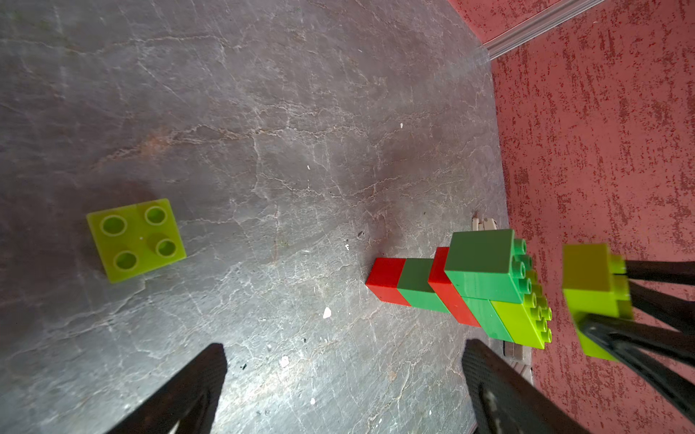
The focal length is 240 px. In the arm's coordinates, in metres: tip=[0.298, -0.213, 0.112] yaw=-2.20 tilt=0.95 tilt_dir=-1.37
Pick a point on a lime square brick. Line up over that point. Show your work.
Lime square brick: pixel (136, 237)
Where the gripper would land: (244, 313)
Offset right in the image ≈ -0.063 m
Offset up in the image ≈ 0.044 m
Image right, in the arm's axes = (cos(yaw), sin(yaw)) = (cos(-2.20), sin(-2.20)) = (-0.589, -0.808)
Image up, in the arm's axes = (-sin(yaw), cos(yaw)) = (0.808, -0.589)
Move = offset right × image right + offset up × image up = -0.063 × (-0.589, -0.808) + 0.044 × (0.808, -0.589) = (0.073, 0.025) m
Target = tip + move = (0.298, -0.213) + (0.073, 0.025) = (0.371, -0.188) m
Distance to move = √(0.073² + 0.025²) = 0.077 m
Lined up before the move (within 0.02 m)? 0.077 ≥ 0.02, so no
